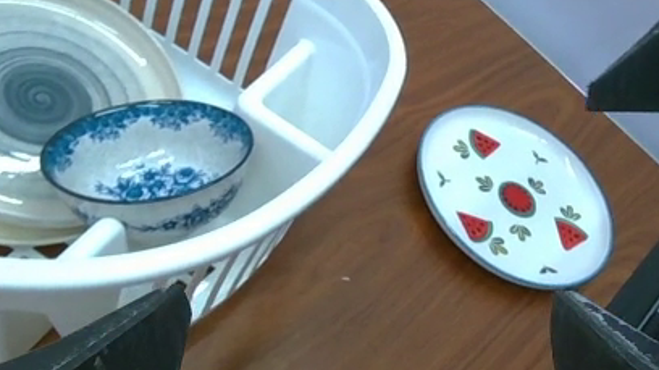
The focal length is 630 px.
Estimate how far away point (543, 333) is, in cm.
52.6
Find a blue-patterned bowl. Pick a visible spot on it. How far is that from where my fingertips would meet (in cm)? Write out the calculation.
Where the fingertips would meet: at (366, 304), depth: about 14.8 cm
Blue-patterned bowl: at (155, 167), depth: about 41.7 cm
Forward = object depth - fingertip depth = 41.7 - 14.8 = 26.9 cm
Right of the fingertips: about -15.5 cm
Down from the fingertips: about -4.7 cm
Straight-line distance = sqrt(forward^2 + right^2 + down^2) = sqrt(26.9^2 + (-15.5)^2 + (-4.7)^2) = 31.4 cm
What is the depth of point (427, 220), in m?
0.547
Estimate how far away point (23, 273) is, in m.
0.232
